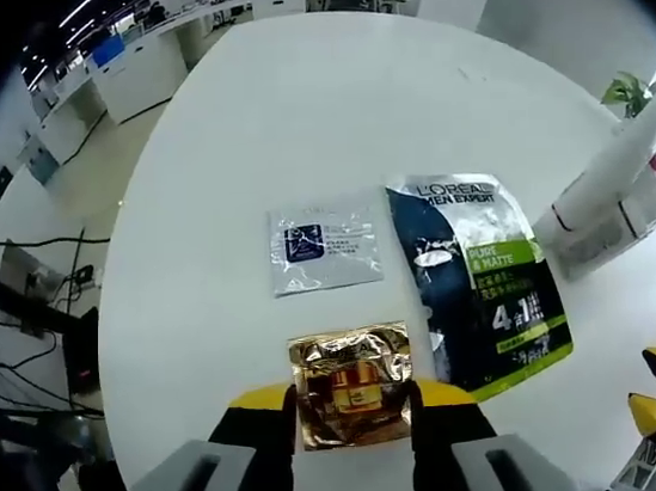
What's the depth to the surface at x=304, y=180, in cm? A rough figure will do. 18
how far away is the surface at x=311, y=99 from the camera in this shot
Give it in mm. 231
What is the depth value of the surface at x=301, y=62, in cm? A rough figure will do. 28
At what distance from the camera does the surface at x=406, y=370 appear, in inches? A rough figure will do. 4
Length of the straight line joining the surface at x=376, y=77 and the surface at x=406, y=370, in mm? 313
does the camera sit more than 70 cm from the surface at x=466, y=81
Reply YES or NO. NO.
